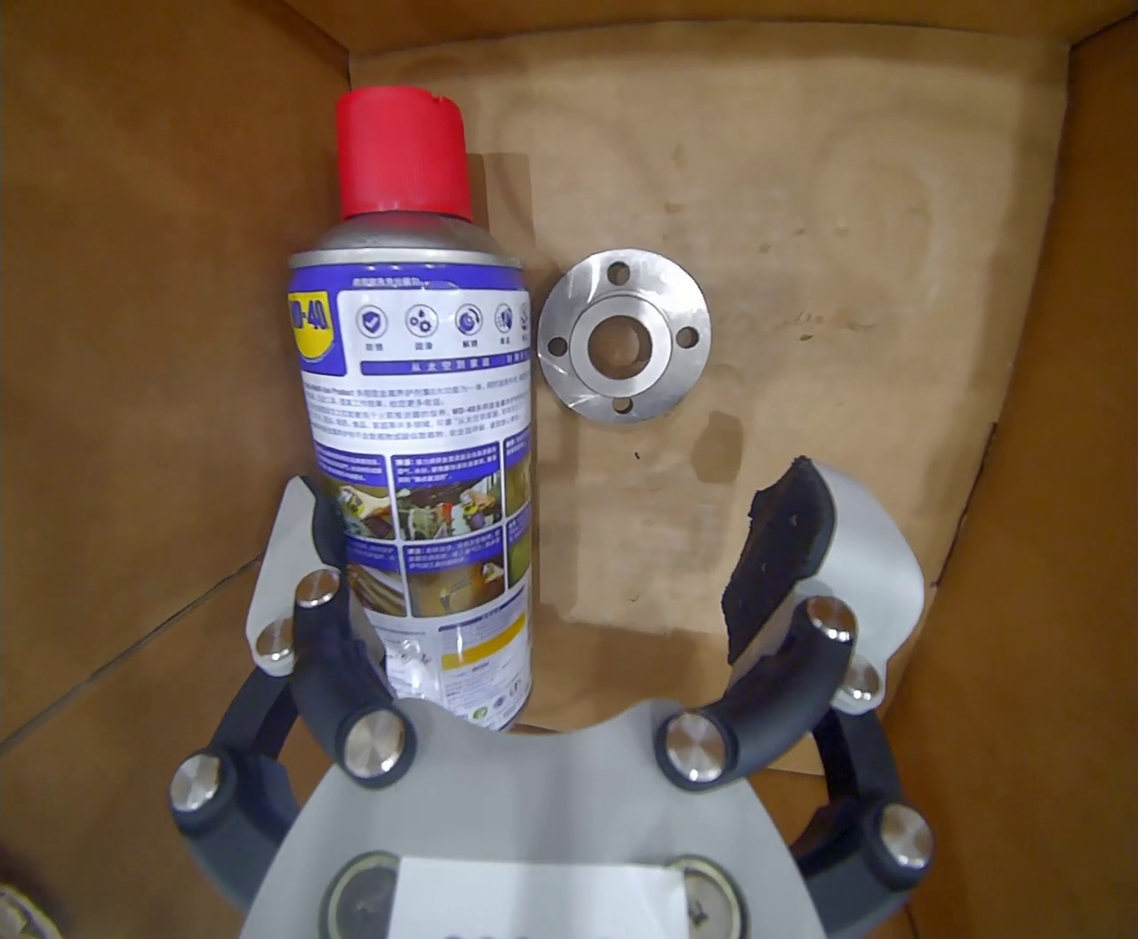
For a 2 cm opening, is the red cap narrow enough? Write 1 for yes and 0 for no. 0
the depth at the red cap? It's about 9.8 cm away.
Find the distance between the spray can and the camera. 9.3 cm.
